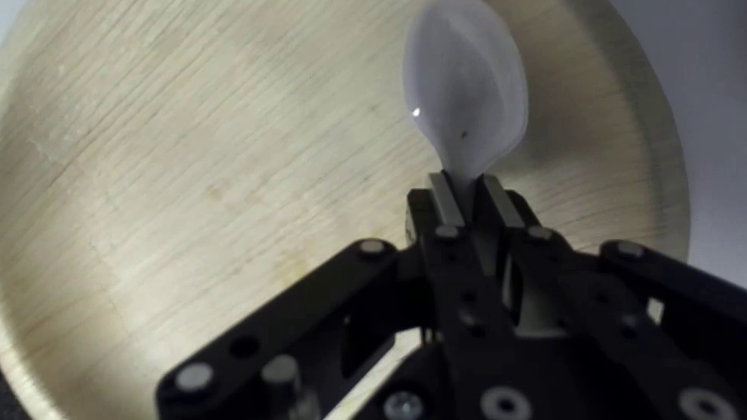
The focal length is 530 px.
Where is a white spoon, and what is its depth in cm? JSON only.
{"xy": [466, 78], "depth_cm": 16.6}
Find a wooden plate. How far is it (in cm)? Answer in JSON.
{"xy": [183, 125], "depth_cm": 20.5}
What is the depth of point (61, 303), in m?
0.210
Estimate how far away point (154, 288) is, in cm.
21.9
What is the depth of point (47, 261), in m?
0.210
